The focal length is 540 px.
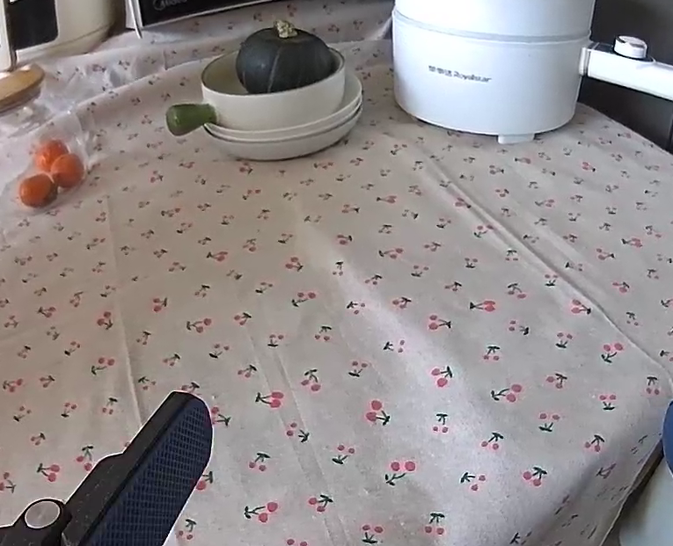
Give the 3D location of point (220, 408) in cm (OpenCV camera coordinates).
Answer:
(-7.5, 8.4, 32.8)

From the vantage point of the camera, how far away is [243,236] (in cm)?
46.0

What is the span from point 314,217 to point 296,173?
80 millimetres

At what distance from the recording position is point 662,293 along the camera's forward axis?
351 millimetres

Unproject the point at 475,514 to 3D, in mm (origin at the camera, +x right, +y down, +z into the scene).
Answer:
(68, 128, 256)

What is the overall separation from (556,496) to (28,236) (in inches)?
20.23

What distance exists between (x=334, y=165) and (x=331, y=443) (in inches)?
11.96

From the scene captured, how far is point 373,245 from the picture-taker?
428mm

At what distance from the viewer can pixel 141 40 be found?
622mm

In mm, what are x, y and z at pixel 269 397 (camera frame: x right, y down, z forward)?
(-44, 78, 332)

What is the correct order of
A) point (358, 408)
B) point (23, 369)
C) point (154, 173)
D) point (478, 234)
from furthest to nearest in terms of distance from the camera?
point (154, 173)
point (478, 234)
point (23, 369)
point (358, 408)

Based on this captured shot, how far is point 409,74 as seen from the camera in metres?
0.556

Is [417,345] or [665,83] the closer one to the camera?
[417,345]

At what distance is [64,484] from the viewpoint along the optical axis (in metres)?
0.288

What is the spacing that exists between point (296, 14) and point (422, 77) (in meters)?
0.233

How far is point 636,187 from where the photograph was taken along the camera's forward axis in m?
0.464

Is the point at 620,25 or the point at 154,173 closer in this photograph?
the point at 154,173

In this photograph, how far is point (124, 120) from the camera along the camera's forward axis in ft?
2.102

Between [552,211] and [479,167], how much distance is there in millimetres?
97

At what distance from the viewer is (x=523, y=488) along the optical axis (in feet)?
0.848

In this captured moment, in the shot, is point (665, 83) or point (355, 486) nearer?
point (355, 486)

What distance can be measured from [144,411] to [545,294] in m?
0.287

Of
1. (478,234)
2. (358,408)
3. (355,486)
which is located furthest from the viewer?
(478,234)
